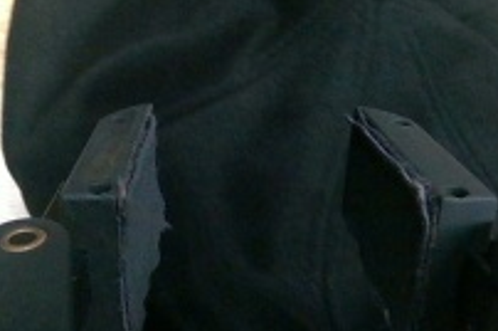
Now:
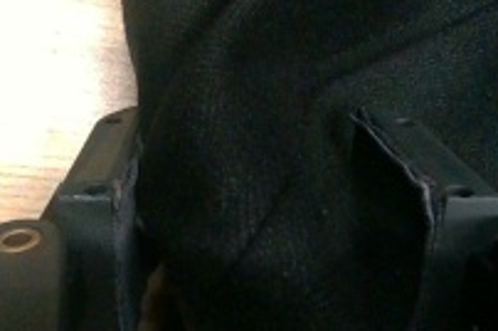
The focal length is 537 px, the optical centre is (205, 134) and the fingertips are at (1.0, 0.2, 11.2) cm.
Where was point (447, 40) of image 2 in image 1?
[243, 95]
